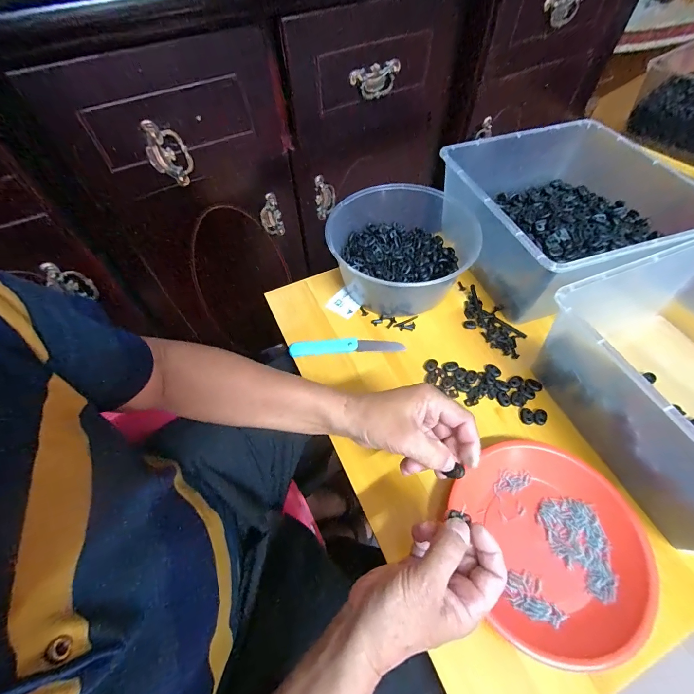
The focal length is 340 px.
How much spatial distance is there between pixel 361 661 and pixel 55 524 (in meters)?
0.220

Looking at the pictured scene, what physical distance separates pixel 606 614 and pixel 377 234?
1.835 feet

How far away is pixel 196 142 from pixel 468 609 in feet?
2.052

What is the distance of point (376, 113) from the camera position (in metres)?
0.576

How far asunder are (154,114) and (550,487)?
66.4cm

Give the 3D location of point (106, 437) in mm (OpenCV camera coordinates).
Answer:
(-218, 82, 306)

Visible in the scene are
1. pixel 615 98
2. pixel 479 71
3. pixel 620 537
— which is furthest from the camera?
pixel 615 98

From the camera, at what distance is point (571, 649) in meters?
0.303

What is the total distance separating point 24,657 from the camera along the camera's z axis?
16.4cm

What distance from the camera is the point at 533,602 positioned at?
33.3cm

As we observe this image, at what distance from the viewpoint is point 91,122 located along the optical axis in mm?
409

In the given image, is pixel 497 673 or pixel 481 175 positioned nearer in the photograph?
pixel 497 673

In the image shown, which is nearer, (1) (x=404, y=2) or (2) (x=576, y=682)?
(2) (x=576, y=682)

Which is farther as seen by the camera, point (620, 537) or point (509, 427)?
point (509, 427)

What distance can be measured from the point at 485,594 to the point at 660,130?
107.9 cm

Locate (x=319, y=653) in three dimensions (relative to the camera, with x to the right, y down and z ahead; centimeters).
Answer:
(-2.1, 23.8, 26.2)

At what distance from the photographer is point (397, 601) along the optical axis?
0.804ft

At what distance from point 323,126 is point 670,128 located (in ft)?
2.703

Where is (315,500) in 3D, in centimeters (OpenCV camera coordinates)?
(-7.0, 33.8, 74.7)

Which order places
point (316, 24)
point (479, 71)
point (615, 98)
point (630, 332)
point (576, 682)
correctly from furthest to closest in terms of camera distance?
point (615, 98)
point (479, 71)
point (630, 332)
point (316, 24)
point (576, 682)

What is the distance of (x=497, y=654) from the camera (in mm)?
345

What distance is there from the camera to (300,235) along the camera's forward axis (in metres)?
0.695

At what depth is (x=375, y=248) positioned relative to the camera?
569 millimetres
